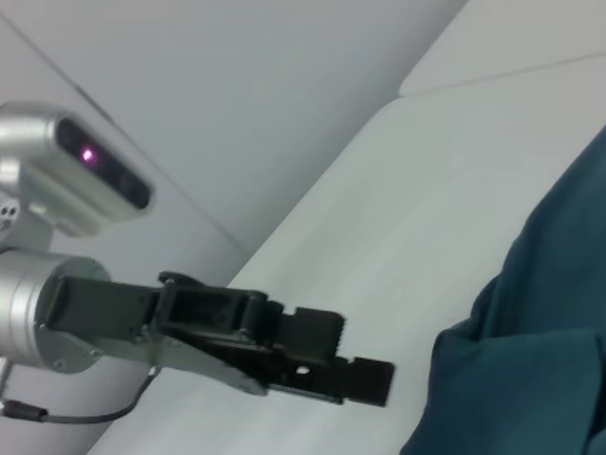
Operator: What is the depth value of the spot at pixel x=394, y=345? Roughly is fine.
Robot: Depth: 54 cm.
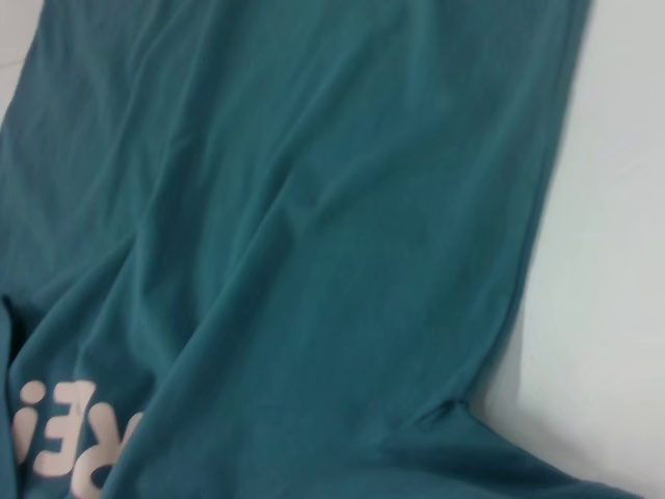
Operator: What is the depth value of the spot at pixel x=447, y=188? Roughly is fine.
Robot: Depth: 30 cm.
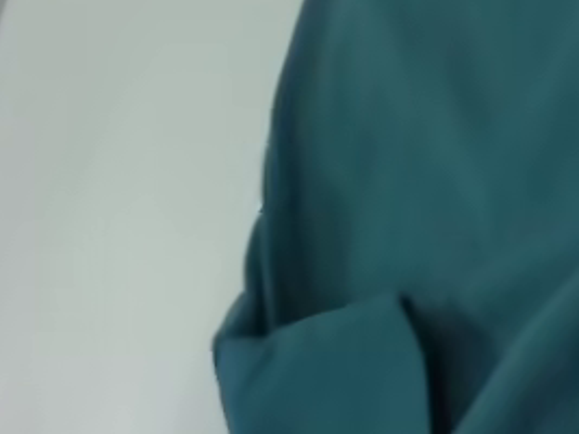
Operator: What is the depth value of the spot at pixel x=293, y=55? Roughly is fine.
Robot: Depth: 51 cm.
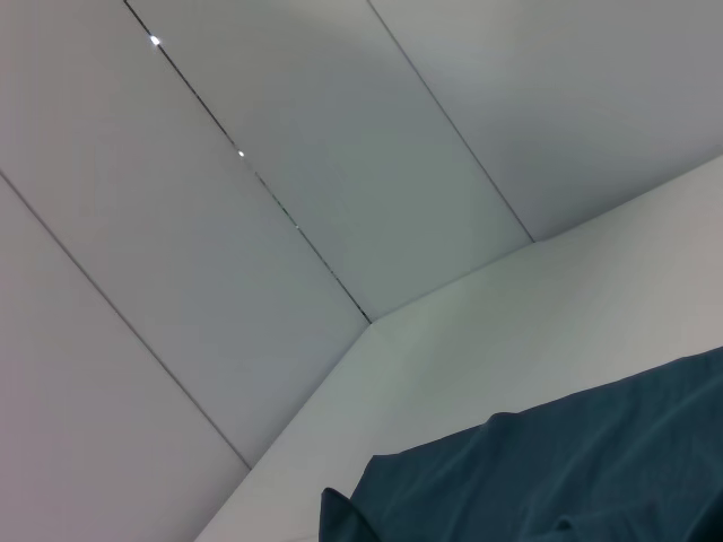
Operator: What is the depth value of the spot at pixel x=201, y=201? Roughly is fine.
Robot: Depth: 116 cm.
